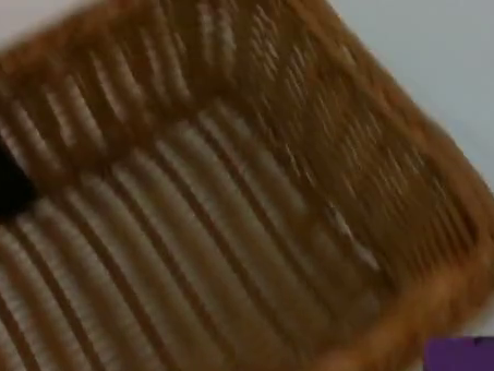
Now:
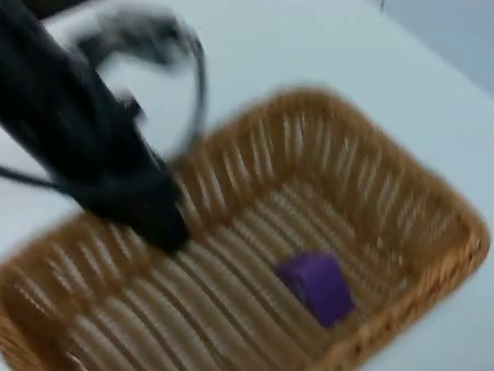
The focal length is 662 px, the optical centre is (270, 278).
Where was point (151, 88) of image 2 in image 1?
out of view
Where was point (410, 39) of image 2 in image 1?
out of view
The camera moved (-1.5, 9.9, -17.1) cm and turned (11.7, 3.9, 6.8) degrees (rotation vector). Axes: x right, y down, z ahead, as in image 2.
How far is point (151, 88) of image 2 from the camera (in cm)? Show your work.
In image 1: out of view, so can't triangulate
Depth ≈ 75.4 cm
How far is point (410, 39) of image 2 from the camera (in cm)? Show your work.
In image 1: out of view, so can't triangulate
Depth ≈ 81.9 cm
